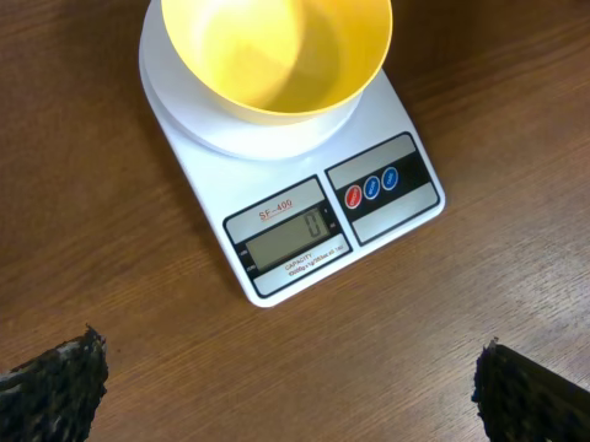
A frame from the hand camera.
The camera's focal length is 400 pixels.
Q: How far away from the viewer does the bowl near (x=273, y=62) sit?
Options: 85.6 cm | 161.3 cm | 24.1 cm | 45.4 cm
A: 24.1 cm
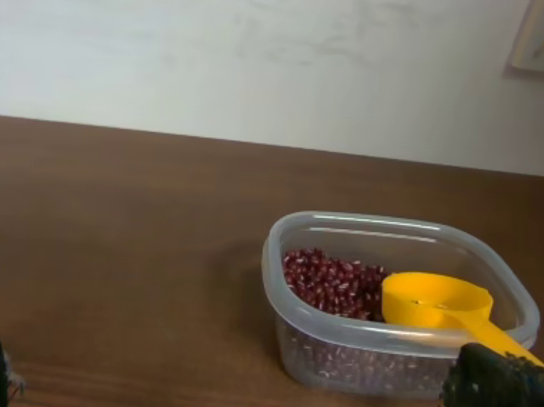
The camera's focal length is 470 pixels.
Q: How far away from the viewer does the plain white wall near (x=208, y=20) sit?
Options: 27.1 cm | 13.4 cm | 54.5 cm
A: 54.5 cm
